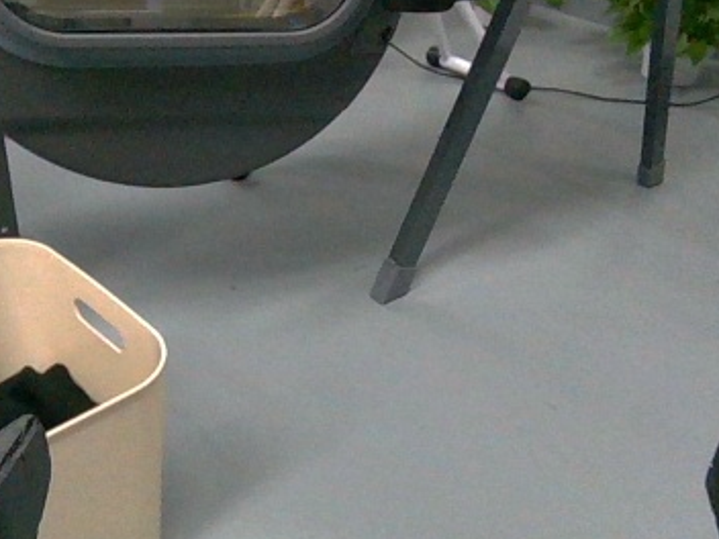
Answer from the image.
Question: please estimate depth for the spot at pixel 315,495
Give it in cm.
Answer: ~81.8cm

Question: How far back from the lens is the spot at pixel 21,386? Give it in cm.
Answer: ~71.7cm

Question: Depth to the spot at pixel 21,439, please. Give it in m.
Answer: ~0.090m

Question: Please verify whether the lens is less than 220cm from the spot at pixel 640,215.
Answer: Yes

